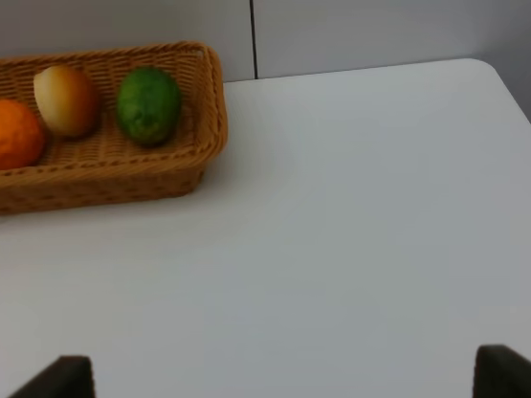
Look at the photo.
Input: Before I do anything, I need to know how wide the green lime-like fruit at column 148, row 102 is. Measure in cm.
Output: ~5.4 cm
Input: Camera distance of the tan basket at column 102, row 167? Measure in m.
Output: ~0.444 m
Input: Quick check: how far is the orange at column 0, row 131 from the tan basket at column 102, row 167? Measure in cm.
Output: ~10.4 cm
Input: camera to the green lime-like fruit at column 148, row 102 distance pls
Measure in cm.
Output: ~48.9 cm
